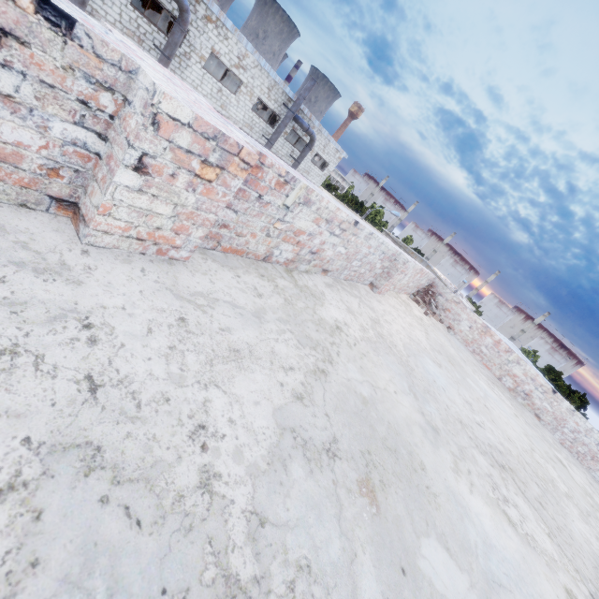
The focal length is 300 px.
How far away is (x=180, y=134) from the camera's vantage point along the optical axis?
4.32 feet

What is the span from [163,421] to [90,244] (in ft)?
3.15

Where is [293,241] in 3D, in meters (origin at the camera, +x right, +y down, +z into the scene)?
(-0.06, -0.55, 2.87)

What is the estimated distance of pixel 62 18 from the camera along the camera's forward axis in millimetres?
1009

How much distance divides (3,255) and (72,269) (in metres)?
0.22

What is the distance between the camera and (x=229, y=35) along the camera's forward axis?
18.2m

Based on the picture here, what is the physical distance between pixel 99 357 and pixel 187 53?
2290cm

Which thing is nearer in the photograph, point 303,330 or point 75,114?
point 75,114

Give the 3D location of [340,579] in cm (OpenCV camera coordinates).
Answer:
(15, 103, 110)

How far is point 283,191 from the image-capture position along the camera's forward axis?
7.42 feet

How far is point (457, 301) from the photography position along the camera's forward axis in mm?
8570

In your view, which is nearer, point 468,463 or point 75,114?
point 75,114

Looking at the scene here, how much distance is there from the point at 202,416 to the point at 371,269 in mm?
4008

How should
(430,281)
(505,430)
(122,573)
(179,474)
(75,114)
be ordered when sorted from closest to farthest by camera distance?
(122,573) → (179,474) → (75,114) → (505,430) → (430,281)

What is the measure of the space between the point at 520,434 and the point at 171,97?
642 centimetres

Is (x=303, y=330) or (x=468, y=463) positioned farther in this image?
(x=468, y=463)

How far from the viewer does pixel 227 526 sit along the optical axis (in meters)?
0.98

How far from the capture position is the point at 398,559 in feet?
4.43

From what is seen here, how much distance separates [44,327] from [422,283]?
8258mm

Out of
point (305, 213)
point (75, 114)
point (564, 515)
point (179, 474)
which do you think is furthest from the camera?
point (564, 515)

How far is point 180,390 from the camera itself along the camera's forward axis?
4.00ft

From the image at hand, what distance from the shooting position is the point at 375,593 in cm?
115

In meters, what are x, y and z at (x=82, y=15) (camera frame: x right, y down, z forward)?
(-0.84, -1.10, 1.16)
